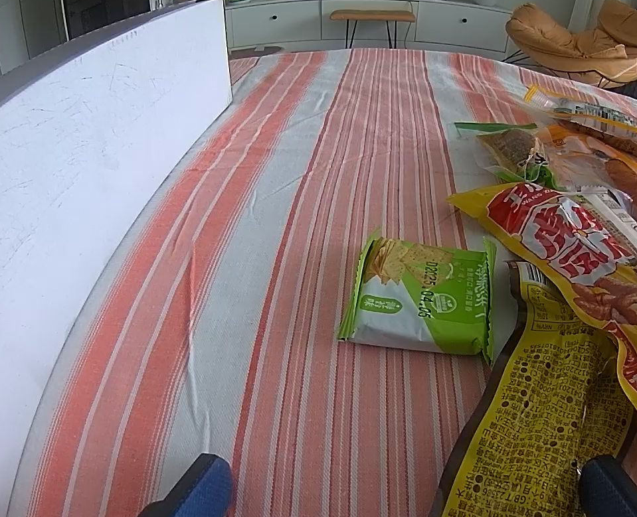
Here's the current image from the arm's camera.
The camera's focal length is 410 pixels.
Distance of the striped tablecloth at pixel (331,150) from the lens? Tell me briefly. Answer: It's 25.3 centimeters away.
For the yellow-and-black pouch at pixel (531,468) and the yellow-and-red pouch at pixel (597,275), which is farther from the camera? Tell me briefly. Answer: The yellow-and-red pouch is the more distant one.
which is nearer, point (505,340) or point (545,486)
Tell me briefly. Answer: Should be point (545,486).
